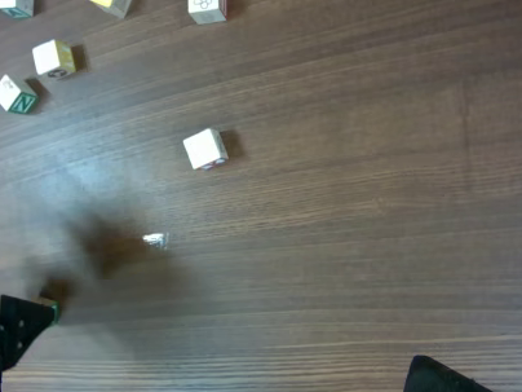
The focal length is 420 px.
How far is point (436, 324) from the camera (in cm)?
37.5
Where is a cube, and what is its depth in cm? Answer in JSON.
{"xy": [204, 145], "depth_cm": 40.4}
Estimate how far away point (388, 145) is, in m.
0.38
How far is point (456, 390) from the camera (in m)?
0.08
